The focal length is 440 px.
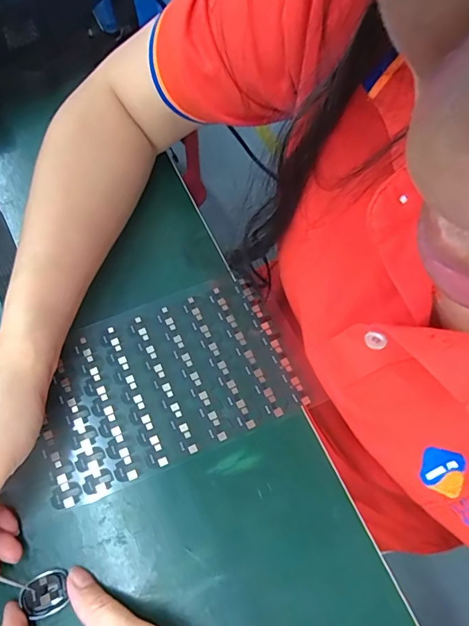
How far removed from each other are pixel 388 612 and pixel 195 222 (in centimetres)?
28.5

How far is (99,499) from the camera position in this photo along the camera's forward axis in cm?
25.9

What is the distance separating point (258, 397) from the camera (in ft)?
0.994

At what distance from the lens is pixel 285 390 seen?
308 millimetres

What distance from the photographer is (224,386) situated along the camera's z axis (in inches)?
11.92

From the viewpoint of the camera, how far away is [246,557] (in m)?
0.261

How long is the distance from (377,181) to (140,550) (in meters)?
0.233

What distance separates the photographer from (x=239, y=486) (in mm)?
277

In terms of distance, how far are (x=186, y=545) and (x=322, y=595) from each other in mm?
84

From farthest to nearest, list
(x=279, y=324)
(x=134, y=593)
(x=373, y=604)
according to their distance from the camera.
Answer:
(x=279, y=324) → (x=373, y=604) → (x=134, y=593)

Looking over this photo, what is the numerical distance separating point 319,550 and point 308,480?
0.134 feet

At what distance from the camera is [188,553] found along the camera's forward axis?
0.256 meters

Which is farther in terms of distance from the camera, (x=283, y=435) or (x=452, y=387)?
(x=283, y=435)

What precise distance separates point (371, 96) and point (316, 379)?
0.174 metres

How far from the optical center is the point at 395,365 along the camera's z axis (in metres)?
0.259

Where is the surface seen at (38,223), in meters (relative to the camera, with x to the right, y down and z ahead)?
(-0.126, -0.057, 0.273)

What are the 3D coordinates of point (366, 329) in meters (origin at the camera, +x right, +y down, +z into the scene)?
(0.073, 0.011, 0.265)

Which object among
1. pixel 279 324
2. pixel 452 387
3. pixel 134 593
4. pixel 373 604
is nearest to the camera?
pixel 452 387

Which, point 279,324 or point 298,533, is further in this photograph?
point 279,324

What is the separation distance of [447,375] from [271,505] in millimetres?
138

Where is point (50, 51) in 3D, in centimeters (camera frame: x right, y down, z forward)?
(-16.6, -23.3, 39.2)

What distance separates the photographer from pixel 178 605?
243mm

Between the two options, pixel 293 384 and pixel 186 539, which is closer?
pixel 186 539
